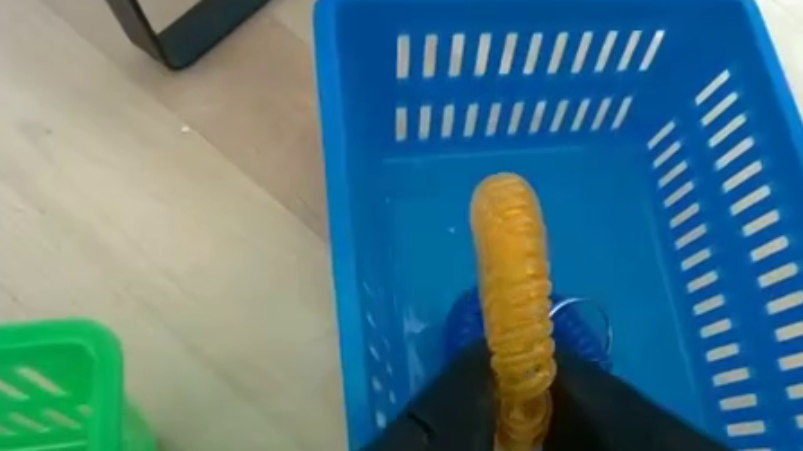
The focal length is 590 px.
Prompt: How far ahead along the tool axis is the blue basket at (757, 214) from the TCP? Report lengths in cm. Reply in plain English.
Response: Roughly 5.4 cm.

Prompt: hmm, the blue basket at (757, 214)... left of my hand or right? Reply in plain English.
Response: Confirmed: right.

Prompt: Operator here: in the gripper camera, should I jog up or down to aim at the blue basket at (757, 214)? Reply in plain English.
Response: Shift up, then it points at the blue basket at (757, 214).

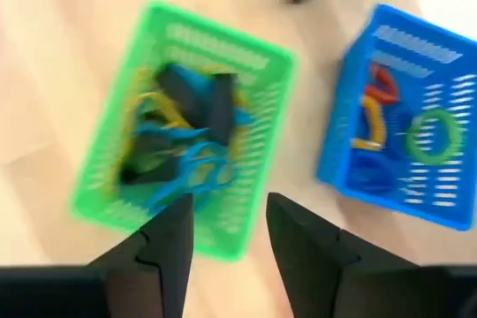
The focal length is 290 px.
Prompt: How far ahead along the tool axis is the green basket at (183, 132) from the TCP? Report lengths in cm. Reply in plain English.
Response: Roughly 11.2 cm.

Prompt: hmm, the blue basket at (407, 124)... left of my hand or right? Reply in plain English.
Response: Confirmed: right.

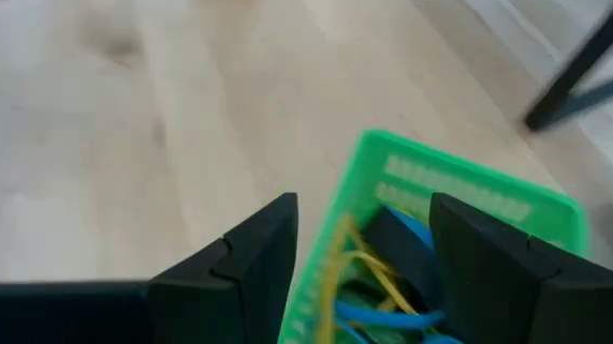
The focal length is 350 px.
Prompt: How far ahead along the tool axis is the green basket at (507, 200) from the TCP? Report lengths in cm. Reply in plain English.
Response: Roughly 6.2 cm.

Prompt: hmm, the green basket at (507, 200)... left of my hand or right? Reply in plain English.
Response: Confirmed: right.

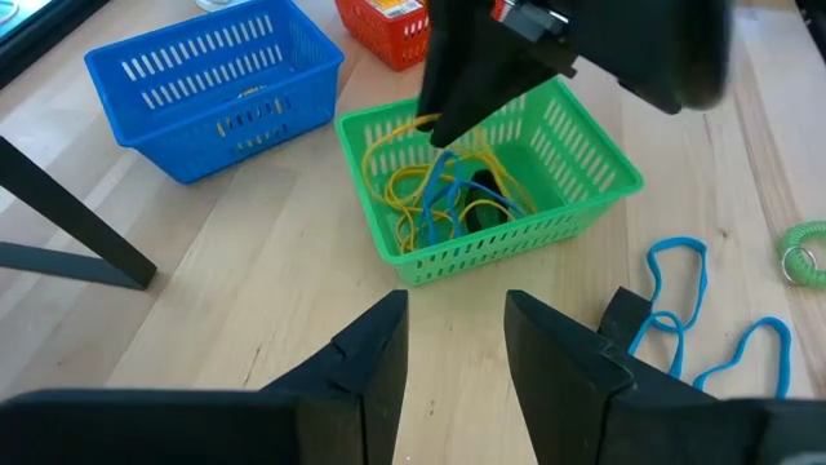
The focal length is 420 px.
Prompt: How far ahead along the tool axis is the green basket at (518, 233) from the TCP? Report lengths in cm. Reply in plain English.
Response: Roughly 11.7 cm.

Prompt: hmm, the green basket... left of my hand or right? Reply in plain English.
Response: Confirmed: right.

